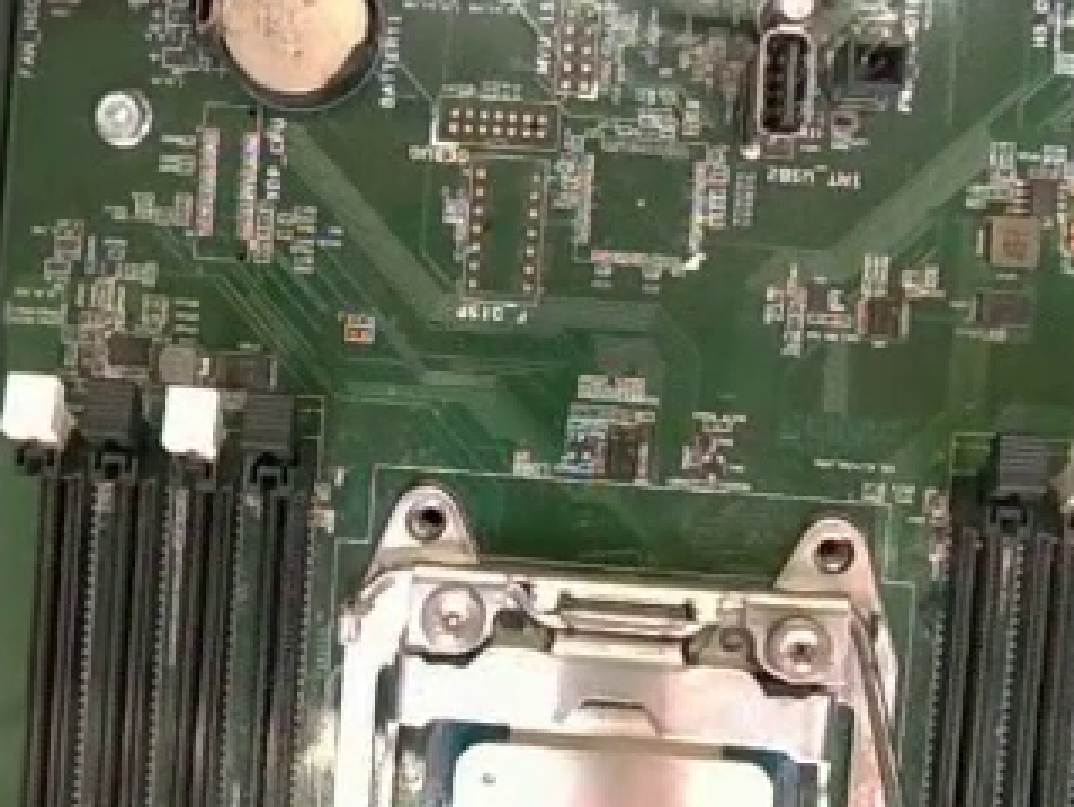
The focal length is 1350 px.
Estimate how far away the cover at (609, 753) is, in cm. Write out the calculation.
True span ~ 7.7 cm
Edges: (337, 732), (899, 776)
Span in the image = sqrt((899 - 337)**2 + (776 - 732)**2) = 564 px
Depth = focal length * true span / span in the image = 1350 * 7.7 / 564 = 18.4 cm
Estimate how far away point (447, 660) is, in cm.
17.8
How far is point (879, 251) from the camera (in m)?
0.184
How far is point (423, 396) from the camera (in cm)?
18.5
